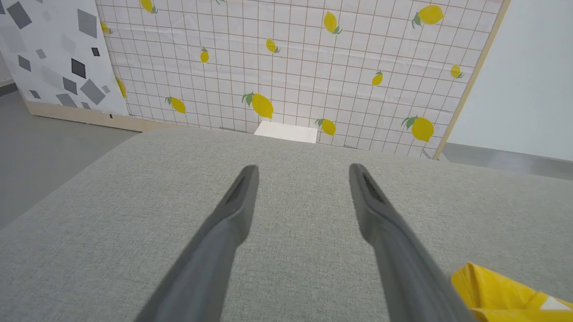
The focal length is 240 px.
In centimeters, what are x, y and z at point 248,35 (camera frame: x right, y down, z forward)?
(-12.3, -40.5, 75.4)

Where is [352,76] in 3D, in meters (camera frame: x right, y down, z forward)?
(0.220, -0.282, 0.774)

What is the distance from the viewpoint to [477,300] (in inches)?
6.99

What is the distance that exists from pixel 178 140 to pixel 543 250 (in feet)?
1.613

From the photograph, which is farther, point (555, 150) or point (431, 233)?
point (555, 150)

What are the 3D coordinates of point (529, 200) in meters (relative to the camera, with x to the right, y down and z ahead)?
(0.326, 0.054, 0.297)

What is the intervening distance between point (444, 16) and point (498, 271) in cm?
72.0

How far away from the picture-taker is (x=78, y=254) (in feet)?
0.688

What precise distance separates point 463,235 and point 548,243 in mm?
100

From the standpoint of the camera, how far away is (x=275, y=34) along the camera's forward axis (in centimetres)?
74.0

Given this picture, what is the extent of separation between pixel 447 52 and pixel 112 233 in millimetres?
894

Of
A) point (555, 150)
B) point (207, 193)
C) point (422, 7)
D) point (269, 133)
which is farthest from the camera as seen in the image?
point (555, 150)

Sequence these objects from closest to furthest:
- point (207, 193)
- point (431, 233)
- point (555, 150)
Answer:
1. point (431, 233)
2. point (207, 193)
3. point (555, 150)

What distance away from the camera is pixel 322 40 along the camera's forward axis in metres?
0.728

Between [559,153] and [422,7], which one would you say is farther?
[559,153]

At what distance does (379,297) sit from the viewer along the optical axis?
0.186m

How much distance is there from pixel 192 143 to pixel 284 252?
24.7 cm

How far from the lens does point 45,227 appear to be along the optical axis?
0.234 m

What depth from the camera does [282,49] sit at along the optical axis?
76.2 cm

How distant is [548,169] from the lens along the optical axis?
1015 millimetres

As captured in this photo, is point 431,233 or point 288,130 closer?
point 431,233

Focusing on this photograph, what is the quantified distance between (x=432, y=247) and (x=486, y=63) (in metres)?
0.956

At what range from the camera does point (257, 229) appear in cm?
23.8
